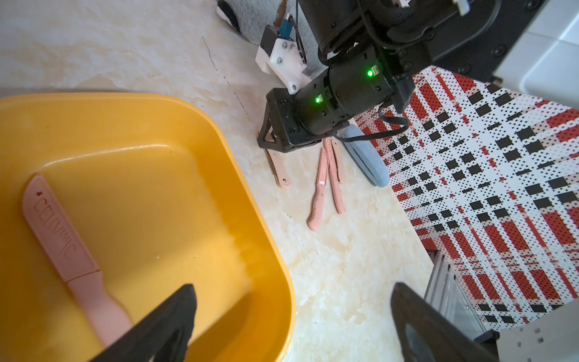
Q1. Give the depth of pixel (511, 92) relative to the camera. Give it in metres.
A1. 0.410 m

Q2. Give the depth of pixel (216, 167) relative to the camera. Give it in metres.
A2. 0.224 m

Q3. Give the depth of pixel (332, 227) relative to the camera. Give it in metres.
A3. 0.350 m

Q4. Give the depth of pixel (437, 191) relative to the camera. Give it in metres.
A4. 0.544 m

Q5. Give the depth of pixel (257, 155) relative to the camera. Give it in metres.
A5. 0.312 m

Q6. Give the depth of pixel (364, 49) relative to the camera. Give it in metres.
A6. 0.178 m

